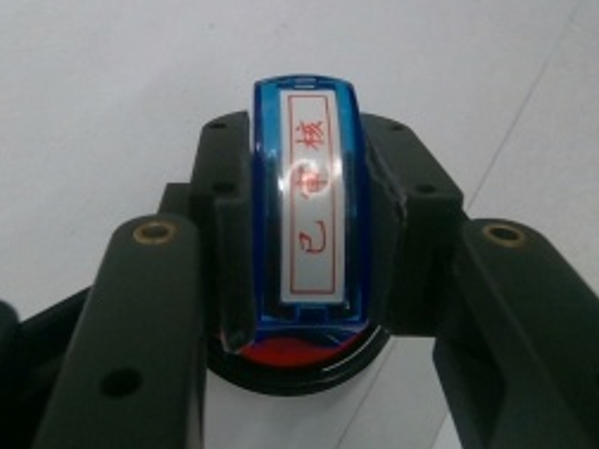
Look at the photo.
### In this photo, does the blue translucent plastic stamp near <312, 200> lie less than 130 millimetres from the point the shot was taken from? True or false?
true

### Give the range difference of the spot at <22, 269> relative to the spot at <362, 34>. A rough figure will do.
-48 millimetres

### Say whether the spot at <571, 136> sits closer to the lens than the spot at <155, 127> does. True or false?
false

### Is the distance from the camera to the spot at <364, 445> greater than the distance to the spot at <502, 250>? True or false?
true

